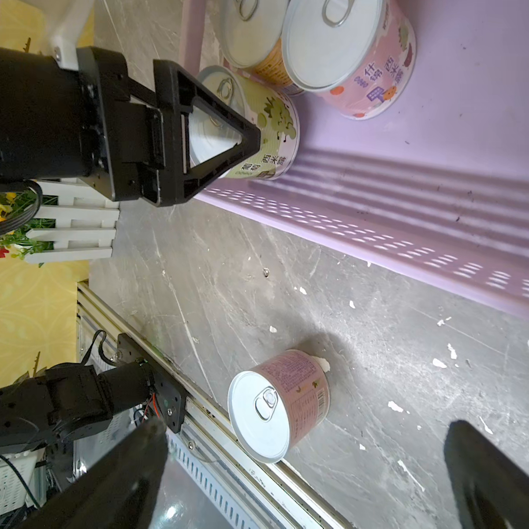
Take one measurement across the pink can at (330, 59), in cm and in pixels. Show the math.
Actual span ≈ 9.4 cm
Edges: (284, 59), (414, 59)
Span in pixels = 414 - 284 = 130 px
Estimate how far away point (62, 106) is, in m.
0.15
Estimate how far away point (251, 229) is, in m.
0.34
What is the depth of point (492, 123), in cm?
19.6
